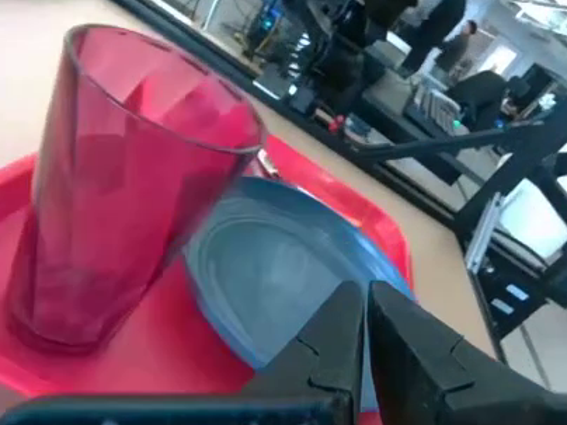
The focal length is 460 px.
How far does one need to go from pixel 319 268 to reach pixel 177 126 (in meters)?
0.255

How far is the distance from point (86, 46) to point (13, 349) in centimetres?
16.0

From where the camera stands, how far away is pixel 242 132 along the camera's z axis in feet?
0.739

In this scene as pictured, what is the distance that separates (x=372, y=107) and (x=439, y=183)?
22.6cm

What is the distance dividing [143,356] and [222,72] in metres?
0.577

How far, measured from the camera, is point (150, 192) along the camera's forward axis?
0.187 meters

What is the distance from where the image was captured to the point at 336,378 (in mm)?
61

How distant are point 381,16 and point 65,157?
1.826 ft

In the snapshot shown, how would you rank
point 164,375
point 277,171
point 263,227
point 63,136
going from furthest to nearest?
point 277,171
point 263,227
point 164,375
point 63,136

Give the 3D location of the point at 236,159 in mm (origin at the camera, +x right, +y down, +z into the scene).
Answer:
(-19, -22, 189)

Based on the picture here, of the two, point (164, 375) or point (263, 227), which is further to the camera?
point (263, 227)

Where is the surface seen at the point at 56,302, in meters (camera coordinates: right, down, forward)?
(-0.111, 0.044, 0.232)

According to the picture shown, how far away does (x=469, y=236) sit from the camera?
799mm

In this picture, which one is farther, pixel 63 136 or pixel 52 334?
pixel 52 334

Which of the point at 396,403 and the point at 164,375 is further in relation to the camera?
the point at 164,375

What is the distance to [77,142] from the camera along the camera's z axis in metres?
0.178

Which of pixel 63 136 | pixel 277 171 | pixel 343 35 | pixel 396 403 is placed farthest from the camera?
pixel 343 35

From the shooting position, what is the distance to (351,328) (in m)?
0.077

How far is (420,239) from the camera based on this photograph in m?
0.706

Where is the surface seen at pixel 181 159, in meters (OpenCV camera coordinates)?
(-0.038, -0.020, 0.178)

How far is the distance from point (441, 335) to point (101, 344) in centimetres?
23.8

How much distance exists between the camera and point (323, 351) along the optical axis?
0.069 metres

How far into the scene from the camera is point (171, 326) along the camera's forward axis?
0.315 m
